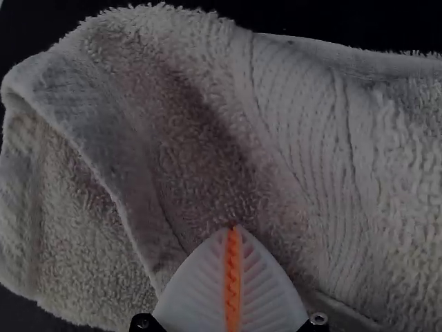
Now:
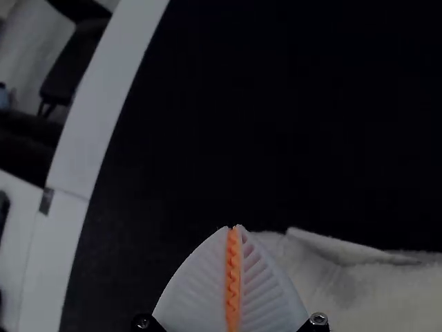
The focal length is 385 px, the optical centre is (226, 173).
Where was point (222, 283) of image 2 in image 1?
moved
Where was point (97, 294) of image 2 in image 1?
out of view
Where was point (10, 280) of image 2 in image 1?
out of view
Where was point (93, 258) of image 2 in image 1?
out of view
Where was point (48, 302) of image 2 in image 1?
out of view
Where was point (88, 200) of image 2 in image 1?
out of view
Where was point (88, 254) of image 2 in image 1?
out of view
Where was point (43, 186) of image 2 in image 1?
out of view
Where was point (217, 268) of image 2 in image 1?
moved
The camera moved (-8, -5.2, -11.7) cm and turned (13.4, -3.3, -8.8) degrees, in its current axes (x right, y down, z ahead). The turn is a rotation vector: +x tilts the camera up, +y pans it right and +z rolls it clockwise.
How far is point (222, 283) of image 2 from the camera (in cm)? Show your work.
Same point in image 1: it moved, so can't triangulate
Depth by eye: about 9.8 cm
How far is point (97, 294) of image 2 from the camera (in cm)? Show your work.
Same point in image 1: out of view, so can't triangulate
Depth by eye: about 41.8 cm
